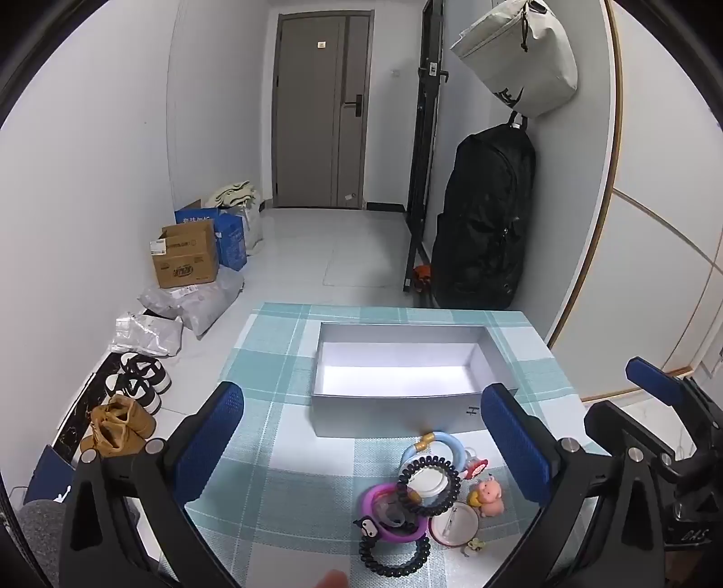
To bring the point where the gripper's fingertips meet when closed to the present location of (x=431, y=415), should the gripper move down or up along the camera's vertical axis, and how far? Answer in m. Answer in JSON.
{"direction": "down", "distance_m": 0.056}

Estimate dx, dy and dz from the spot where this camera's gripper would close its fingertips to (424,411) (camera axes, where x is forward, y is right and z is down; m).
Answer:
(0.084, 0.052, 0.050)

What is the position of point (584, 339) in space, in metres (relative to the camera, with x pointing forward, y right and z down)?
(0.459, 0.484, 0.068)

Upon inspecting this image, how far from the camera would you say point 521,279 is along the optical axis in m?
0.553

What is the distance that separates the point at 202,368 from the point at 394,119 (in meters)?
2.283

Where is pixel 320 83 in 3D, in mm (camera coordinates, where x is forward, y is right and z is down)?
(1770, -343, -1900)

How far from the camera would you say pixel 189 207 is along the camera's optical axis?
3.792ft

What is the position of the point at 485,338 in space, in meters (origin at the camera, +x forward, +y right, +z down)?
(0.282, 0.136, 0.032)

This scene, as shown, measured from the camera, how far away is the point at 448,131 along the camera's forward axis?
1034 mm

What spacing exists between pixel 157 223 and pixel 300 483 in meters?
1.217

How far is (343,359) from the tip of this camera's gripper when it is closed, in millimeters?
175

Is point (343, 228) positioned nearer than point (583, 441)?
No

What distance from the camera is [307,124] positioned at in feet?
6.538

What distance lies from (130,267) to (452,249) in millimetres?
1113

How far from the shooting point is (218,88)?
111.3 centimetres

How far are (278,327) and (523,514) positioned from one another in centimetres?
35.7

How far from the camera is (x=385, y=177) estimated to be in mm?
2265

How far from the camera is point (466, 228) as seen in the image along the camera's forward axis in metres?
0.512

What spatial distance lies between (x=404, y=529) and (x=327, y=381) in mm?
174

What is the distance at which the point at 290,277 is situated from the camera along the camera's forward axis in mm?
1335

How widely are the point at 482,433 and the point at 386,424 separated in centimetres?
10.4

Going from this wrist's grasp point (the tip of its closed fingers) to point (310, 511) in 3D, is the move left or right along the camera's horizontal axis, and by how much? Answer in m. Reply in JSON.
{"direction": "left", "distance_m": 0.039}

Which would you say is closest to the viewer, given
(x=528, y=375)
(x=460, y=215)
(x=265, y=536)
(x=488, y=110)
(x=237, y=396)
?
(x=237, y=396)

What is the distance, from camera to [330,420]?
0.720 ft

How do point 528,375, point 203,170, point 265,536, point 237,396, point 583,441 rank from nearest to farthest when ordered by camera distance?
point 237,396, point 265,536, point 583,441, point 528,375, point 203,170

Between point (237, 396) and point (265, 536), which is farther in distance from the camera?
point (265, 536)
